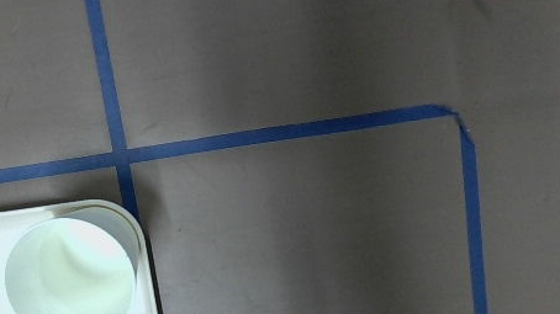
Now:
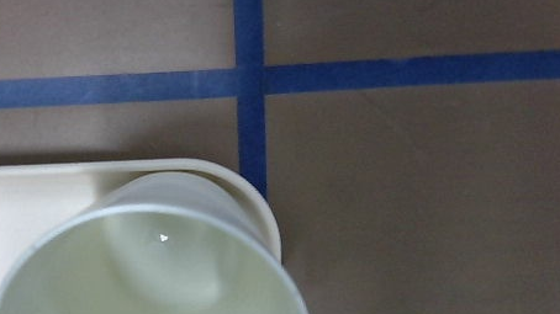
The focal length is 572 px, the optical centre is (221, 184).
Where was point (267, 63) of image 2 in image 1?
[128, 147]
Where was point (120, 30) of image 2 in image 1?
[53, 139]
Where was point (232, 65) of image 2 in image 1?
[111, 150]
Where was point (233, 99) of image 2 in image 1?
[114, 167]
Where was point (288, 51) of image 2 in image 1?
[138, 140]
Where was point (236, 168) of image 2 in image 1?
[120, 201]
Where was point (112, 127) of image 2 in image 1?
[55, 187]
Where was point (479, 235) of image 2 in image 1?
[254, 225]
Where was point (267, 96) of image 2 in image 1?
[131, 164]
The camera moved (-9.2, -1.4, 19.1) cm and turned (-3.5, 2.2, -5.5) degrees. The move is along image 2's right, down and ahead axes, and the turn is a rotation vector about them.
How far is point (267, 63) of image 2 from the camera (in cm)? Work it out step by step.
Match in image 1: (128, 147)
Lens distortion: small
Without the rotation = (128, 147) rotated by (3.5, -2.2, 5.5) degrees = (110, 101)
Disparity in x = 110 - 267 = -157 px
Pixels from centre = 110 - 221 = -111 px
Depth = (focal length * move right - pixels from centre * move ahead) / disparity = (572 * (-9.2) - (-111) * 19.1) / (-157) = (-5262.4 - (-2120.1)) / (-157) = -3142.3 / (-157) = 20.0 cm
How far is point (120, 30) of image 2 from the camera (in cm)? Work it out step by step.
Match in image 1: (53, 139)
Lens distortion: small
Without the rotation = (53, 139) rotated by (3.5, -2.2, 5.5) degrees = (34, 86)
Disparity in x = 34 - 120 = -86 px
Pixels from centre = 34 - 221 = -187 px
Depth = (focal length * move right - pixels from centre * move ahead) / disparity = (572 * (-9.2) - (-187) * 19.1) / (-86) = (-5262.4 - (-3571.7)) / (-86) = -1690.7 / (-86) = 19.7 cm
